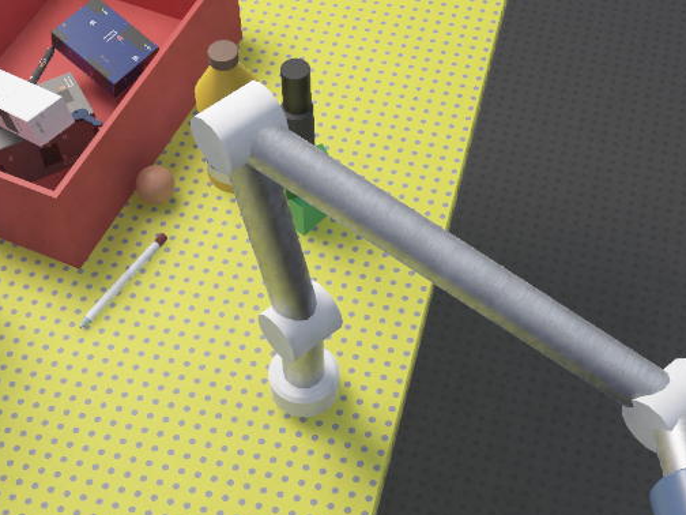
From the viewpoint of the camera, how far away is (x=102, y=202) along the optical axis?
1.25 m

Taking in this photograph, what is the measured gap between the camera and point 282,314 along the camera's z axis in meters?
1.03

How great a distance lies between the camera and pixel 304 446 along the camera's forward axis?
3.695 ft

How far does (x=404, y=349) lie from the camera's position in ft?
3.90

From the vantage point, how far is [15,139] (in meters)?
1.26

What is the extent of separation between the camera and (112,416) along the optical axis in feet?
3.76

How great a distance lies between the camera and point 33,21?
147.0 centimetres

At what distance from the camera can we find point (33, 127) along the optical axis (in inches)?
46.73
